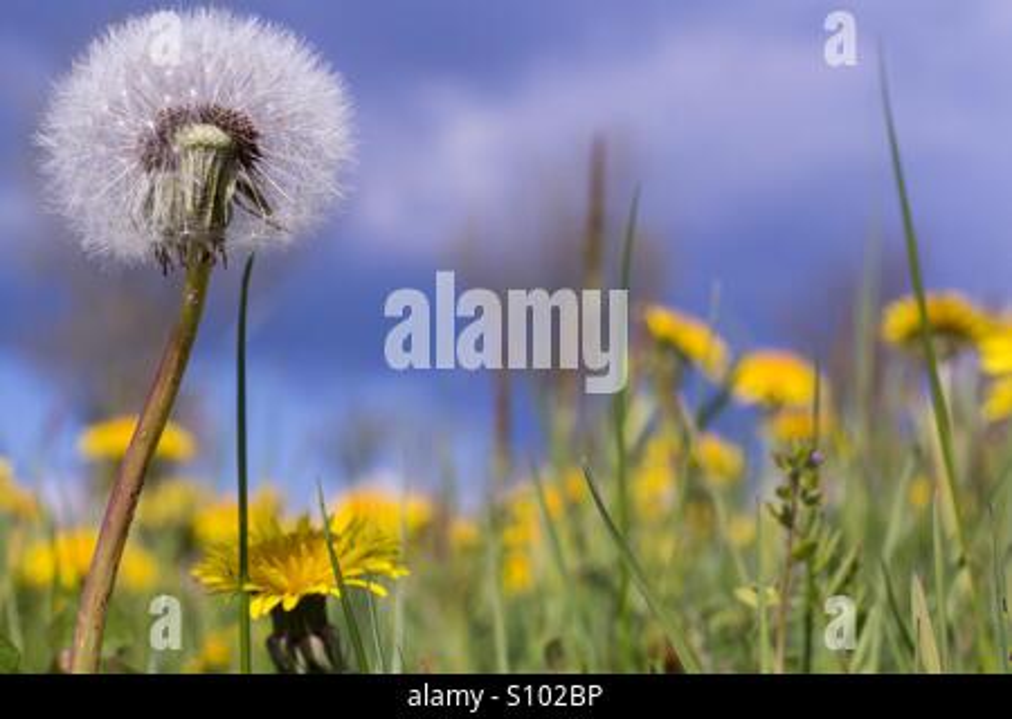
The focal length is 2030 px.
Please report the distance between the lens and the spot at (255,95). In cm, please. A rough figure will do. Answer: About 31 cm
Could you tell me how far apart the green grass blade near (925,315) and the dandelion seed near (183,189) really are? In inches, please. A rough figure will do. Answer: About 5 in
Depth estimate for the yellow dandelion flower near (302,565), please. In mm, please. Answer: About 360 mm
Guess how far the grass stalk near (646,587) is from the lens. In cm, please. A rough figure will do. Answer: About 33 cm
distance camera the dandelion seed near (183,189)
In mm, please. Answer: About 296 mm
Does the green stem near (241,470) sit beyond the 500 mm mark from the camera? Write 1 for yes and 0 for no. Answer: 0
